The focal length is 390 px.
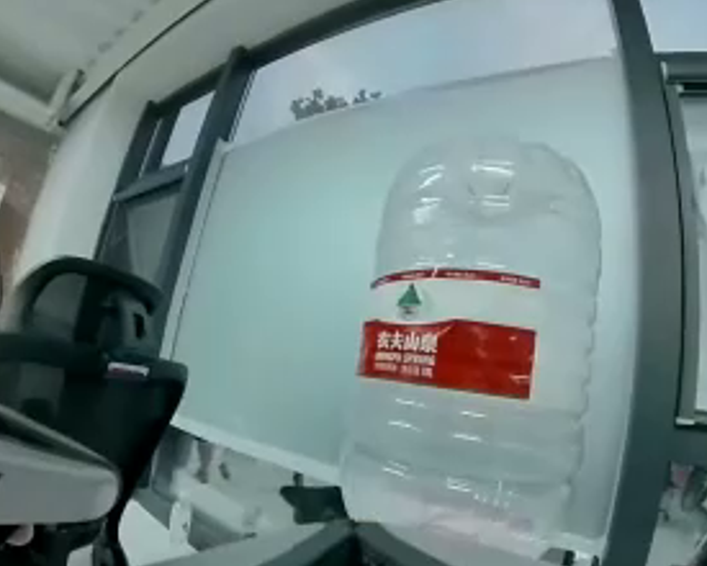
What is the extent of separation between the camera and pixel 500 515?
265mm

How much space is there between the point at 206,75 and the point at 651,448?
2.475m

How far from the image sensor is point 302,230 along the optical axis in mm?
1257

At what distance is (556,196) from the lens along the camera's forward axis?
0.322 meters

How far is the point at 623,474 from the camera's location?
0.547 meters

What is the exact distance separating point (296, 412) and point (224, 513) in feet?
1.832

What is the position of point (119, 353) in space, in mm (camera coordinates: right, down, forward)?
(-375, 105, 560)

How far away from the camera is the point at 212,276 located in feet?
4.798

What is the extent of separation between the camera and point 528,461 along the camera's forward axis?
0.882ft

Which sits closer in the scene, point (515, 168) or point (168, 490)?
point (515, 168)

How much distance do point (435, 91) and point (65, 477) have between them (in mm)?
1259

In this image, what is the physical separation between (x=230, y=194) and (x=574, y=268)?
1.477 m

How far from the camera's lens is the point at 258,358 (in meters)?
1.200

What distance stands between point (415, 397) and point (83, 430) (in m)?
0.596

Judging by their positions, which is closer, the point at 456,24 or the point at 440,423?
the point at 440,423

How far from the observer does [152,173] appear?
6.240 ft

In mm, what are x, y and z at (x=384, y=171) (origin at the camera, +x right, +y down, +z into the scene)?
(90, -331, 1143)

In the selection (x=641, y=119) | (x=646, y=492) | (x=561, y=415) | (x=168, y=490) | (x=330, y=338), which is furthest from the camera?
(x=168, y=490)

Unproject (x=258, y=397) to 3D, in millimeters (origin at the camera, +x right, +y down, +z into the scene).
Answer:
(-298, 352, 1153)

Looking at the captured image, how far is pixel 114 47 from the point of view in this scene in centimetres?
209.5

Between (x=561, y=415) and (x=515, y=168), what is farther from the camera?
(x=515, y=168)

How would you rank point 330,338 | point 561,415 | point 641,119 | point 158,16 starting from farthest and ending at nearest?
point 158,16, point 330,338, point 641,119, point 561,415

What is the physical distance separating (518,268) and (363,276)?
2.549 ft
